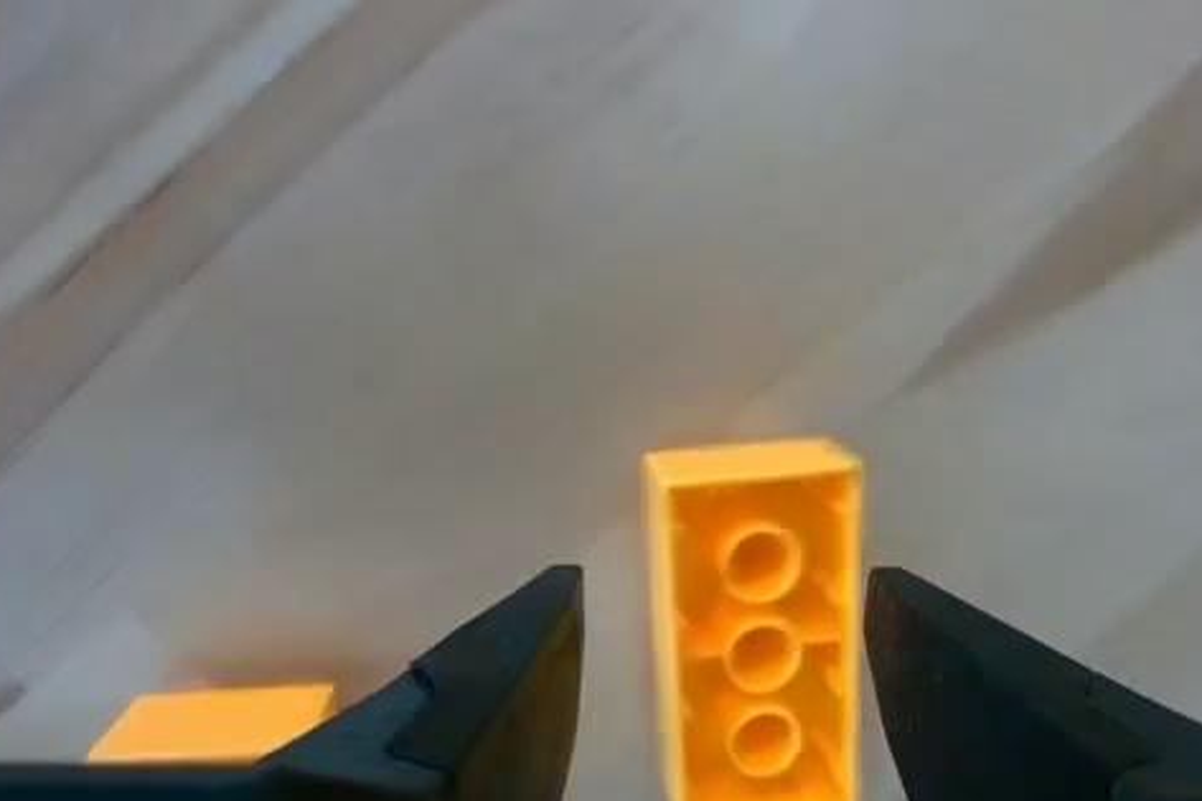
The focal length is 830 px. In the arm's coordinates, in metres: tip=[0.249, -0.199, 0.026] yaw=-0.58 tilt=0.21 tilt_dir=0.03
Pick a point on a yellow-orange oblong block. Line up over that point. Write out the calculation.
Yellow-orange oblong block: pixel (753, 639)
Going straight down, the gripper lands at: (706, 558)
Gap right in the image ≈ 0.007 m
Gap up in the image ≈ -0.013 m
Image right, in the arm's axes = (cos(yaw), sin(yaw)) = (cos(-0.58), sin(-0.58)) = (0.836, -0.548)
Image up, in the arm's axes = (-sin(yaw), cos(yaw)) = (0.548, 0.836)
Move = gap right × image right + gap up × image up = 0.007 × (0.836, -0.548) + (-0.013) × (0.548, 0.836) = (-0.001, -0.015) m
New position = tip + move = (0.249, -0.199) + (-0.001, -0.015) = (0.248, -0.214) m
Distance to move = √((-0.001)² + (-0.015)²) = 0.015 m
Already lined up (within 0.02 m)? 0.015 < 0.02, so yes
